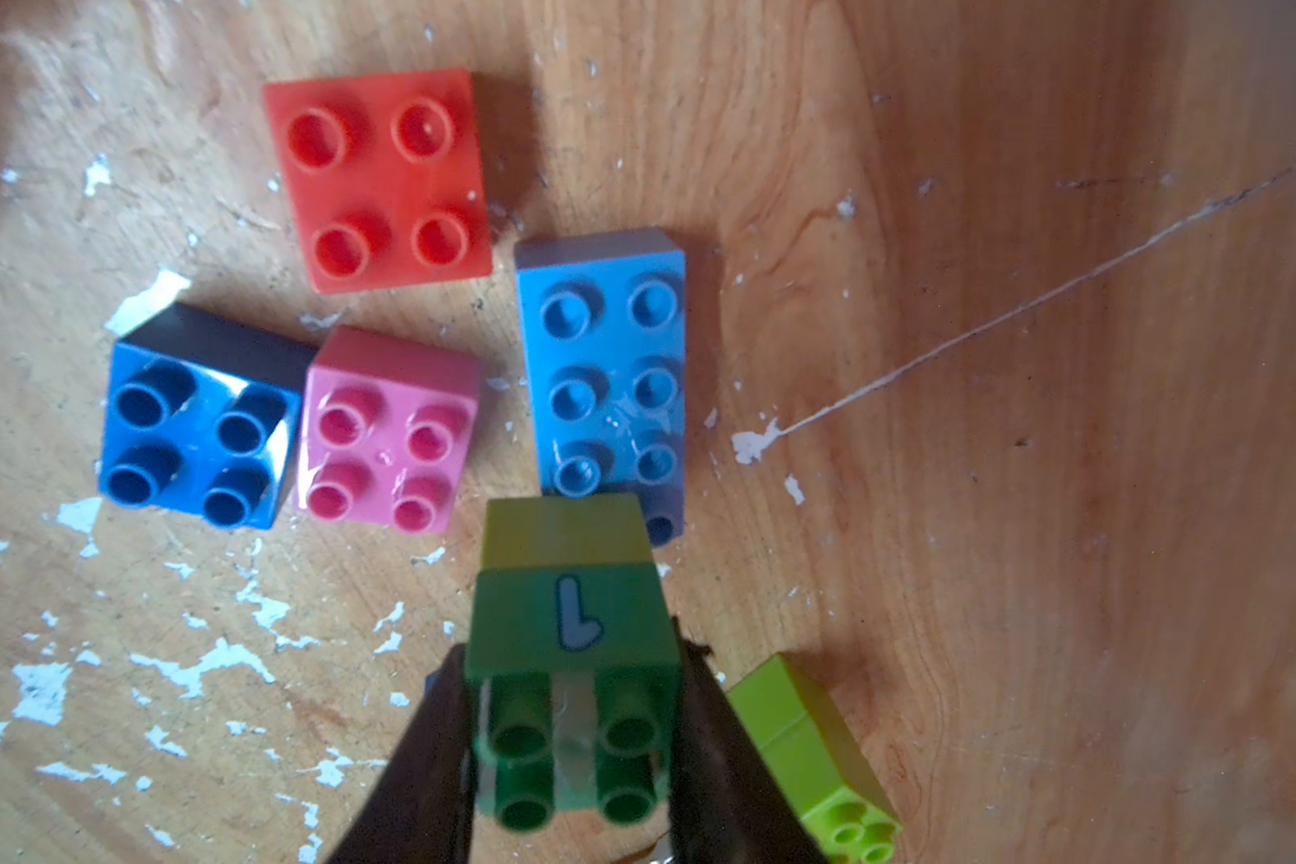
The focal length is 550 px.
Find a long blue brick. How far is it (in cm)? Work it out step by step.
Position in the image: (602, 287)
Opposite edges: (531, 398), (684, 383)
Size in the image = sqrt((684 - 531)^2 + (398 - 383)^2) = 154 px
True size ≈ 3.0 cm
Distance from the camera = focal length * true size / size in the image = 550 * 3.0 / 154 = 10.7 cm
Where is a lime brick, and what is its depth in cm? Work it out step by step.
Position in the image: (542, 533)
Opposite edges: (484, 534), (645, 528)
Size in the image = sqrt((645 - 484)^2 + (534 - 528)^2) = 161 px
True size ≈ 3.0 cm
Distance from the camera = focal length * true size / size in the image = 550 * 3.0 / 161 = 10.2 cm
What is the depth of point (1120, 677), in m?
0.204
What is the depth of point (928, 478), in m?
0.156
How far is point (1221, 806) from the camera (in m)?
0.251
